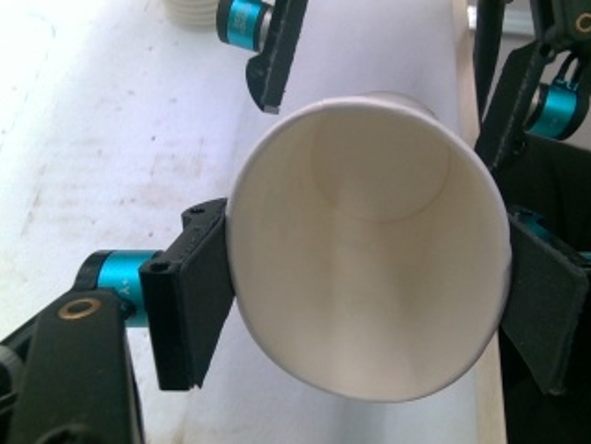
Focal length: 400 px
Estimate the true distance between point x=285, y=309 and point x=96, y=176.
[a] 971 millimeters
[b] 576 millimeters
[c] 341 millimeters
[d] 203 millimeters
d
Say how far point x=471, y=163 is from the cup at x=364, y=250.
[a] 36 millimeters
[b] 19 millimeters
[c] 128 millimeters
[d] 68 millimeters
d
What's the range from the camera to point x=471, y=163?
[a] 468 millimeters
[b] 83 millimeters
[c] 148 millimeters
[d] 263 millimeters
b
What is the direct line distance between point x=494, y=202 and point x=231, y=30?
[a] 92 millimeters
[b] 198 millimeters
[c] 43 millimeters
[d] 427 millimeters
a
